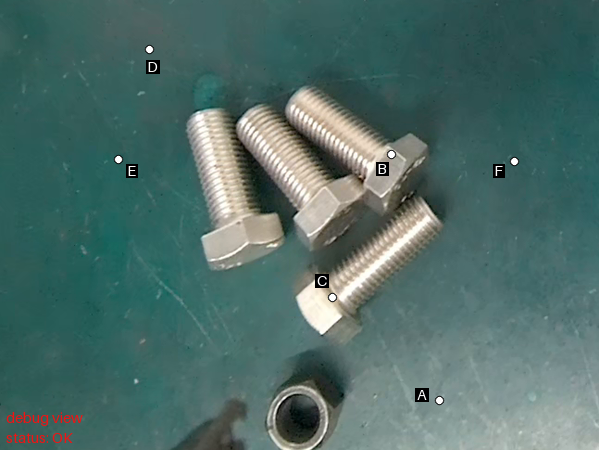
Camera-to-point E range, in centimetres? Somewhere near 28 cm.
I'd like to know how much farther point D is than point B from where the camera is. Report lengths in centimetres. Depth difference is 6 cm.
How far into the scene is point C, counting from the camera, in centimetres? Roughly 22 cm.
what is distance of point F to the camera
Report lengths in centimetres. Somewhere near 22 cm.
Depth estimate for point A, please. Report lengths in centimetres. Somewhere near 23 cm.
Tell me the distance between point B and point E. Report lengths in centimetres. 11 cm or so.
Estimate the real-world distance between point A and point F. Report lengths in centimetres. About 8 cm, straight-line.
